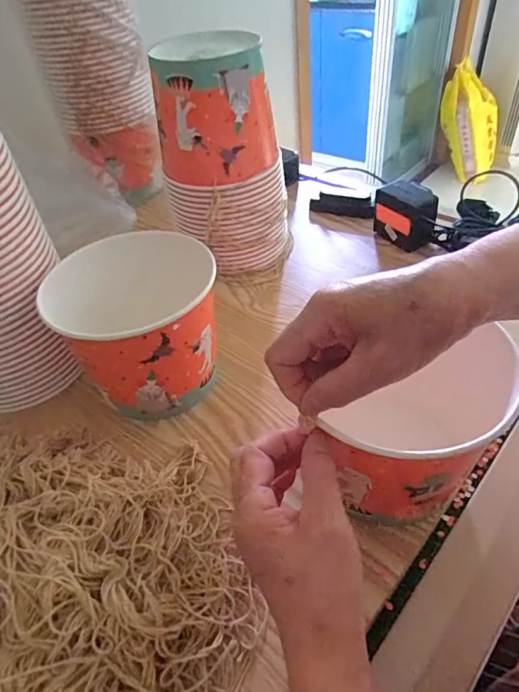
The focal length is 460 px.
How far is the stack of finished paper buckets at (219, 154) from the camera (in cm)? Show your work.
Opposite edges: (200, 31), (240, 275)
Real span ~ 32.3 cm
Apparent span = sqrt((240 - 200)**2 + (275 - 31)**2) = 247 px
Depth = focal length * real span / apparent span = 460 * 32.3 / 247 = 60.2 cm
